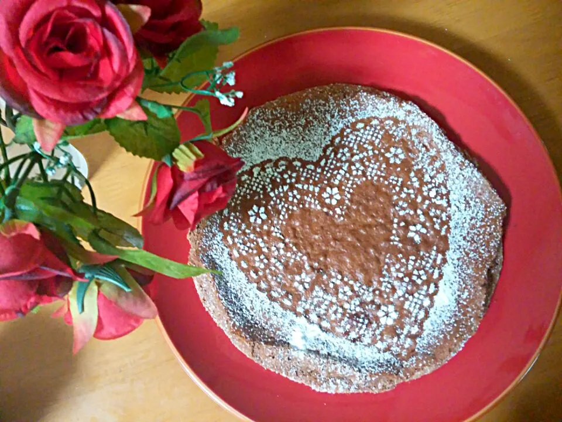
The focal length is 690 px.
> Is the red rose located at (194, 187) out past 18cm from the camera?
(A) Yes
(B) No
A
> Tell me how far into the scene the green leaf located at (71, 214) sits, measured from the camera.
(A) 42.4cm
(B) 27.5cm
B
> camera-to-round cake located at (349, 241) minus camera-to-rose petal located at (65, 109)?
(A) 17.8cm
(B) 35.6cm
A
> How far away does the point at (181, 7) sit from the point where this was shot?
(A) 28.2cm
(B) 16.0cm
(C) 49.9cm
A
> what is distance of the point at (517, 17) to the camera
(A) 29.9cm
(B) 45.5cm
B
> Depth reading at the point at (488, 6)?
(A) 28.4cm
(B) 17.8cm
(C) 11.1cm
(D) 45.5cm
D
